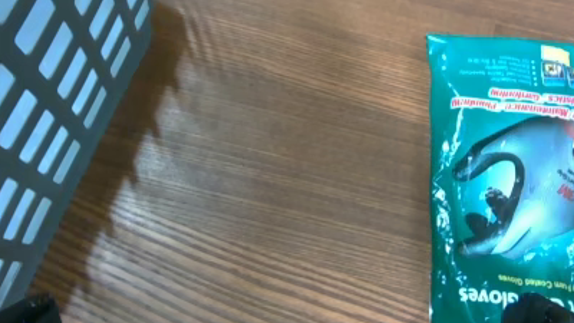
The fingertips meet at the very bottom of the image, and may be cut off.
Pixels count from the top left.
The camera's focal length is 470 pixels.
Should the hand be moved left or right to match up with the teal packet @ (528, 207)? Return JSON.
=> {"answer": "right"}
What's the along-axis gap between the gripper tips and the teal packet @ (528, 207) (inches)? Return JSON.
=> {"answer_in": 7.1}
